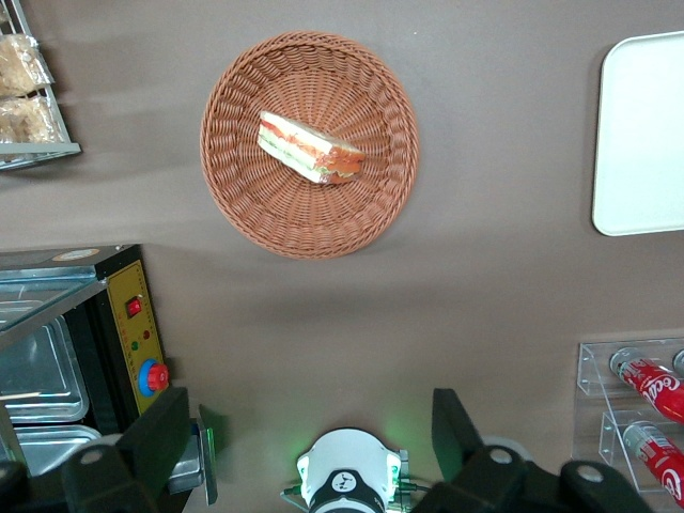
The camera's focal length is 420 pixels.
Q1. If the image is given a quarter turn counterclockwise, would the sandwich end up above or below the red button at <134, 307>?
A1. above

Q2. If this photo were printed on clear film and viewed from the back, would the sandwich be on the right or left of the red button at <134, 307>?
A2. left

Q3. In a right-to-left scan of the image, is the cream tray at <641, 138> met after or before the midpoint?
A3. before

